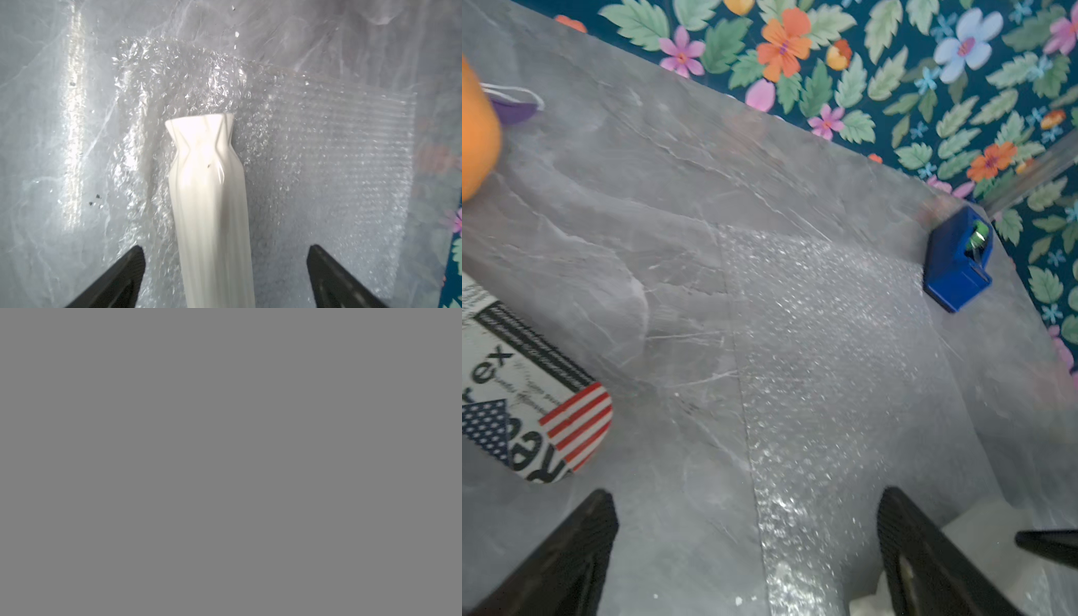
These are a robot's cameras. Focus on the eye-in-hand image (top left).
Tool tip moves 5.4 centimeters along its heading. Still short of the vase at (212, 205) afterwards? no
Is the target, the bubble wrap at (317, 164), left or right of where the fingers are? right
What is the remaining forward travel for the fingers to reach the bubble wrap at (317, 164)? 0.137 meters
